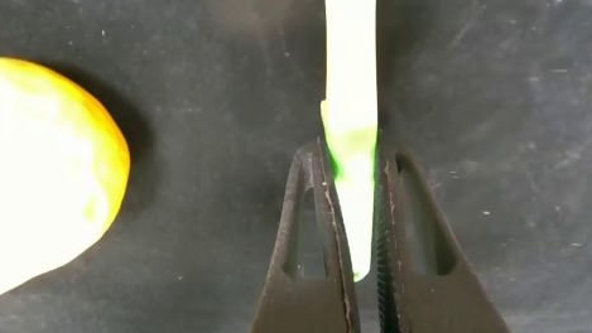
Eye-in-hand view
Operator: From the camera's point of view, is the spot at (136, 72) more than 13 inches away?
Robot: no
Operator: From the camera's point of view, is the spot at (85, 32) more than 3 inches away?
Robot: yes
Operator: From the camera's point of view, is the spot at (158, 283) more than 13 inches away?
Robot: no
